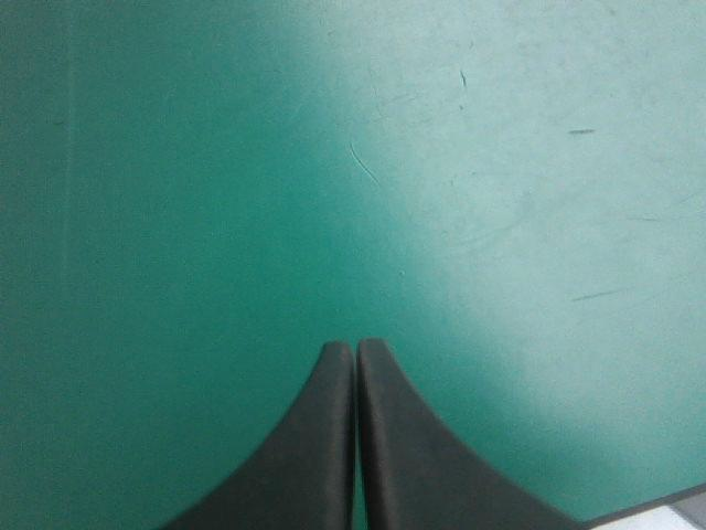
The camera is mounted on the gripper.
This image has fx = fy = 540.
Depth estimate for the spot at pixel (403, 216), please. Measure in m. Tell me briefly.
About 0.226 m from the camera.
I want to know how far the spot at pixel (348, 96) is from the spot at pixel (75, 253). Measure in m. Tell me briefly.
Just about 0.144 m.
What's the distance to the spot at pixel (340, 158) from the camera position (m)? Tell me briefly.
0.237 m.
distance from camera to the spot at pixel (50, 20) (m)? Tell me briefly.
Roughly 0.289 m from the viewpoint.
